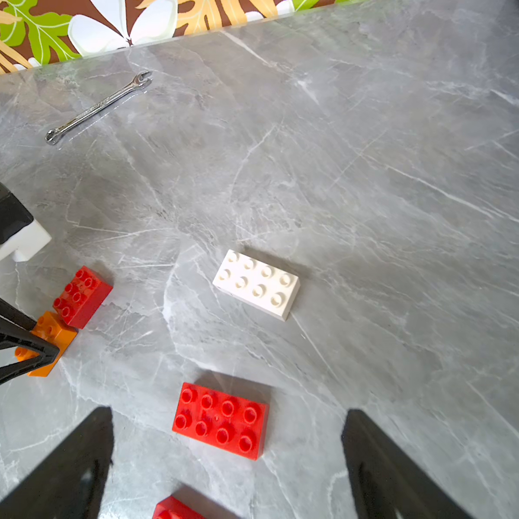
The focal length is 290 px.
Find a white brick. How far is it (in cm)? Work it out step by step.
Pixel: (254, 282)
Opposite edges: (221, 265), (293, 299)
Span in the image = sqrt((293 - 221)^2 + (299 - 265)^2) = 80 px
Real span: about 6.5 cm
Distance = focal length * real span / span in the image = 290 * 6.5 / 80 = 23.6 cm
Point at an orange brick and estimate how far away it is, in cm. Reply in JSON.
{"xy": [49, 328], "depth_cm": 28.1}
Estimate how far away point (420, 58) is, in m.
0.29
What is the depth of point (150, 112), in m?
0.39
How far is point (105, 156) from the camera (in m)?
0.38
